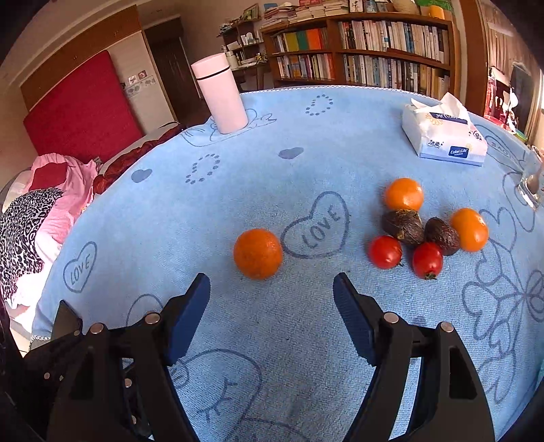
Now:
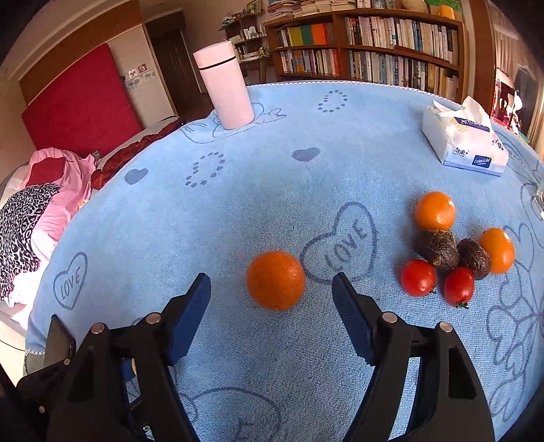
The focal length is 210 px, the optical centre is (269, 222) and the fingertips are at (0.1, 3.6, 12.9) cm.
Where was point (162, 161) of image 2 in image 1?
[164, 165]
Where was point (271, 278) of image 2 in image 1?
[252, 248]
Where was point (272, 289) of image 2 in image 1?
[253, 258]
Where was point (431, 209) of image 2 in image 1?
[397, 192]
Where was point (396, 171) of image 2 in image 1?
[372, 164]
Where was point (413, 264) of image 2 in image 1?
[380, 240]
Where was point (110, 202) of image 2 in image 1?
[117, 198]
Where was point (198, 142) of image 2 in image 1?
[197, 146]
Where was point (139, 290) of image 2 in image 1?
[143, 271]
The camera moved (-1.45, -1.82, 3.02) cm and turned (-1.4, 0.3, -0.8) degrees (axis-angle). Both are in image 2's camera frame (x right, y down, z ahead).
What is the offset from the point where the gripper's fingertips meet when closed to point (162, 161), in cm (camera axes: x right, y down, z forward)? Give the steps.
Same point in image 1: (164, 165)
Lens distortion: too large to triangulate
Depth ≈ 26.4 cm
Right of the camera ≈ -15.4 cm
Down from the camera ≈ -8.8 cm
Offset = (right, down, depth) - fingertips = (-15.4, -8.8, 26.4) - (0.1, 3.6, 12.9) = (-15.5, -12.4, 13.5) cm
Would closing now pinch that exact spot? no
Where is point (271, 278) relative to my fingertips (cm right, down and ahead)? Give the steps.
Same point in image 1: (252, 248)
Lens distortion: small
Without the rotation = (252, 248) rotated by (1.4, -0.3, 0.8) degrees = (251, 243)
Parallax in y = 243 - 278 = -35 px
Pixels from centre = 243 - 222 = 21 px
Depth = (focal length × move down - pixels from centre × move ahead) / parallax = (210 × (-1.82) - 21 × 3.02) / (-35) = (-382.2 - 63.42) / (-35) = -445.62 / (-35) = 12.7 cm
Right of the camera = (x - centre x) × depth / focal length = (271 - 269) × 12.7 / 210 = 0.1 cm
Down from the camera = (y - centre y) × depth / focal length = (278 - 222) × 12.7 / 210 = 3.4 cm
Offset = (right, down, depth) - fingertips = (0.1, 3.4, 12.7) - (0.1, 3.6, 12.9) = (0.0, -0.2, -0.2) cm
Would closing now pinch that exact spot? yes
